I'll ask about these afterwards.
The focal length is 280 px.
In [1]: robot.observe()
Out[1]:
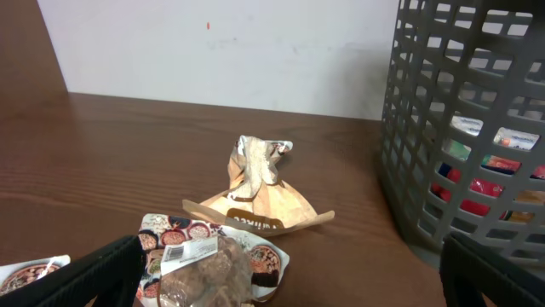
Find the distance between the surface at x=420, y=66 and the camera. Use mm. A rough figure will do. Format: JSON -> {"value_mm": 269}
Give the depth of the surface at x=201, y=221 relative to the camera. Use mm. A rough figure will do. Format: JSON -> {"value_mm": 277}
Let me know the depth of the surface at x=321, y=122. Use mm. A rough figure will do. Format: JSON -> {"value_mm": 585}
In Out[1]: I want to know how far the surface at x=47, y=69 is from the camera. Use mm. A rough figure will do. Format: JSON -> {"value_mm": 592}
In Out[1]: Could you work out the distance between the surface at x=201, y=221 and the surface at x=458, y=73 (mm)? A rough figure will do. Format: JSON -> {"value_mm": 256}
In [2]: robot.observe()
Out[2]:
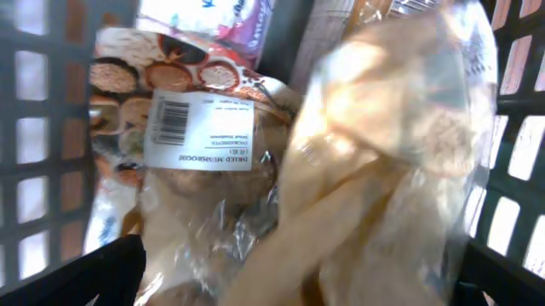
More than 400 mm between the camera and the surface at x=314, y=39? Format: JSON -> {"value": false}
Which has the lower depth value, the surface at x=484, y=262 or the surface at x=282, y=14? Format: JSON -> {"value": "surface at x=484, y=262"}
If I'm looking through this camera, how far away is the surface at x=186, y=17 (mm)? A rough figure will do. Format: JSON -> {"value_mm": 173}
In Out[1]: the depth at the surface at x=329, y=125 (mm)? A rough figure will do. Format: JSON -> {"value_mm": 575}
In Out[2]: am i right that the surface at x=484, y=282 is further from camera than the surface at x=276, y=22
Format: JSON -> {"value": false}
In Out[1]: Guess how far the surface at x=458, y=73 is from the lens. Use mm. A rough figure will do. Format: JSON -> {"value_mm": 200}
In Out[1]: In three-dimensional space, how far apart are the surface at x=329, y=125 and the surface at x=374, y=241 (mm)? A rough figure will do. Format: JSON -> {"value_mm": 301}
